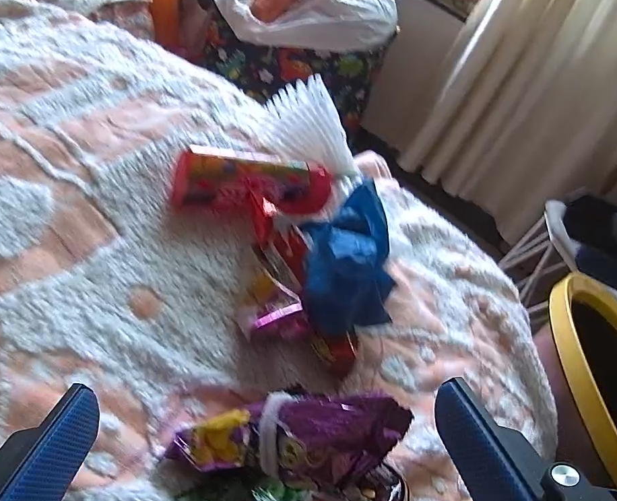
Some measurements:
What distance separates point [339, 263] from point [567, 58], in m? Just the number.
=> 1.315
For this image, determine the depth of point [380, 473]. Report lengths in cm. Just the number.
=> 13.7
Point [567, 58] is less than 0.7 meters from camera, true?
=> no
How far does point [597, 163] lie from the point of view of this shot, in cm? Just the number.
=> 111.3
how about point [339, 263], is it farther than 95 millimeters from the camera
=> yes
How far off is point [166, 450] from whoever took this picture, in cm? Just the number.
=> 13.1
